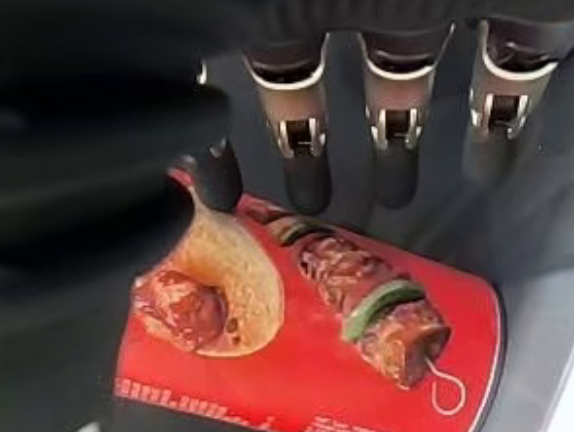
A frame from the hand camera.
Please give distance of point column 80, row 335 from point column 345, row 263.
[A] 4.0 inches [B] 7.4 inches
A
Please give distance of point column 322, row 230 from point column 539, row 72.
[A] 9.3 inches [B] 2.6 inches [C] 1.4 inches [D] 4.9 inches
B
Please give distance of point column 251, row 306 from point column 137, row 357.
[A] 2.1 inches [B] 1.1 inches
B
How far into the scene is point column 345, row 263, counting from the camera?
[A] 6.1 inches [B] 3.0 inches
A
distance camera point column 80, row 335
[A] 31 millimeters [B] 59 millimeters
B
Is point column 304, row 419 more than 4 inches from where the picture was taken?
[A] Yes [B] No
A
